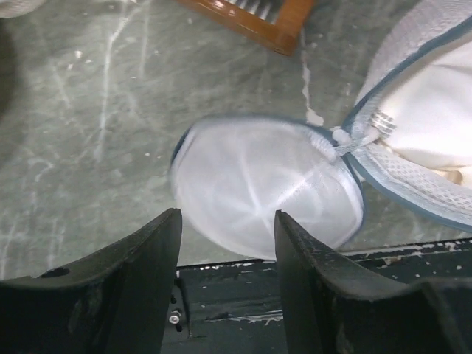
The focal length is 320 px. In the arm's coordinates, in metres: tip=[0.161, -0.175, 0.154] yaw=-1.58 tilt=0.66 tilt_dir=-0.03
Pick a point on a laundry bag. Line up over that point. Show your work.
Laundry bag: pixel (445, 134)
Spot straight below the gripper: (231, 172)
Error right in the image ≈ 0.129 m
Error up in the image ≈ 0.036 m
Image right, in the arm's axes = (cos(yaw), sin(yaw)) = (cos(-1.58), sin(-1.58)) = (-0.009, -1.000)
Image up, in the arm's axes = (-sin(yaw), cos(yaw)) = (1.000, -0.009)
Move = error right · image right + error up · image up = 0.129 · (-0.009, -1.000) + 0.036 · (1.000, -0.009) = (0.035, -0.129) m
Target = tip + move = (0.161, -0.175) + (0.035, -0.129) = (0.196, -0.304) m
Distance to move = √(0.035² + (-0.129)²) = 0.134 m
Lined up before the move (within 0.02 m)? 0.134 ≥ 0.02, so no
